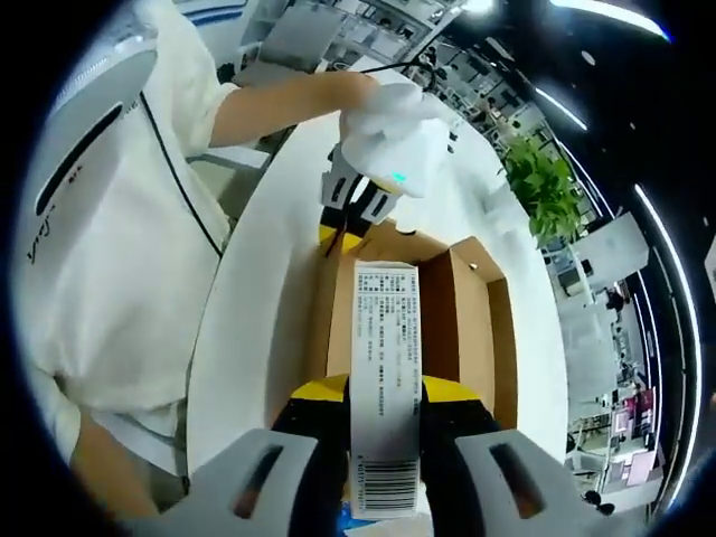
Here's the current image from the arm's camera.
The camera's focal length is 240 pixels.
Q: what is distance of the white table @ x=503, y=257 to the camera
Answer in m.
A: 0.655m.
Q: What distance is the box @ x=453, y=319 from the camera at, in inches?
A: 10.8in.
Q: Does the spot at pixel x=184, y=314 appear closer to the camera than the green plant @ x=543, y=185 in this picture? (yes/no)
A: Yes.
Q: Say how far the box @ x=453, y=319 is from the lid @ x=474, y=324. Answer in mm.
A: 62mm.
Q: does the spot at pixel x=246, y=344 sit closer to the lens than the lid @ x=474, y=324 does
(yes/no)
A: Yes.
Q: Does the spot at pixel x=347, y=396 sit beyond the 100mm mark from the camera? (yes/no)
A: No.
